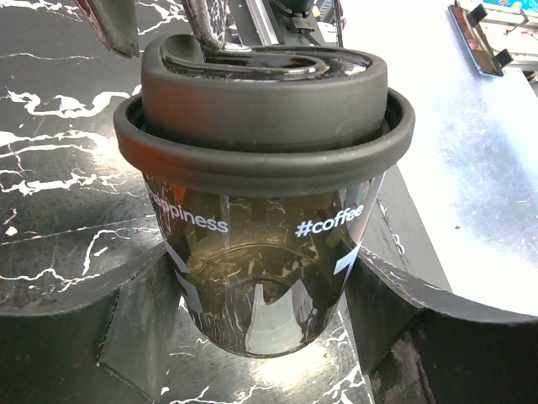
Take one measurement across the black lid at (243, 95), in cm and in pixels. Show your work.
True size ≈ 6.4 cm
Edges: (142, 87), (385, 107)
Apparent size = √((385 - 142)² + (107 - 87)²) = 244 px
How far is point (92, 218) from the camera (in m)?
0.28
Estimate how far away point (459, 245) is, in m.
0.43
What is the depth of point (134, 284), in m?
0.09
